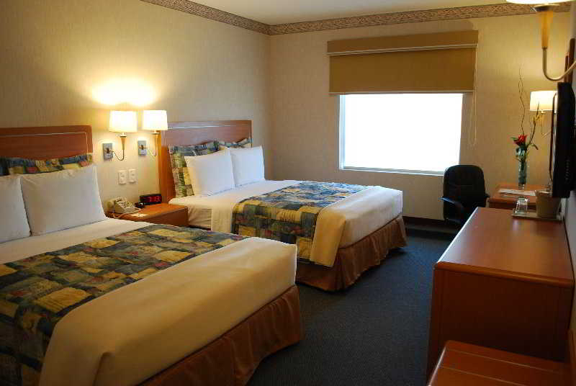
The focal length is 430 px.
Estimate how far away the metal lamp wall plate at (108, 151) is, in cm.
356.7
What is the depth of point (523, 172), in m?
3.916
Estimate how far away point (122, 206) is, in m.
3.682
